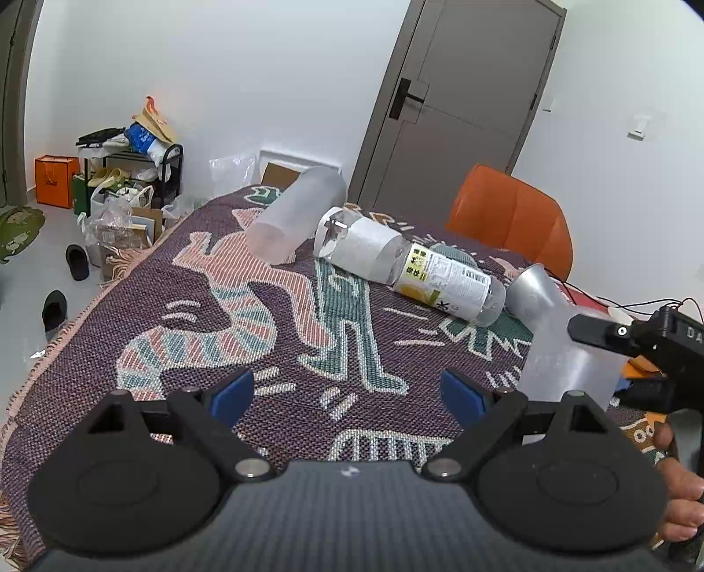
distance camera to the spot at (529, 122): 144.7 cm
closest between the spot at (240, 256) and the spot at (146, 205): the spot at (240, 256)
estimated 3D distance, the spot at (514, 141) to the spot at (529, 122): 15.7 cm
Euclidean distance the spot at (146, 205) to the spot at (155, 247): 133.4 cm
sensor-to-spot at (155, 247) distance: 34.3 cm
further back: the spot at (514, 141) or the spot at (247, 366): the spot at (514, 141)
